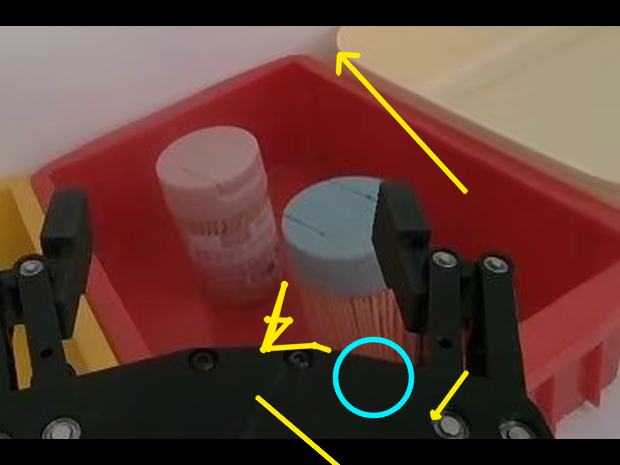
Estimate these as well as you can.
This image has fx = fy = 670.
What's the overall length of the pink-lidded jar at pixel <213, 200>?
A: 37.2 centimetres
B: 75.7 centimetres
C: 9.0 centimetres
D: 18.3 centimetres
C: 9.0 centimetres
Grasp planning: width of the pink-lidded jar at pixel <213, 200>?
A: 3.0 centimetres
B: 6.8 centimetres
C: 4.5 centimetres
C: 4.5 centimetres
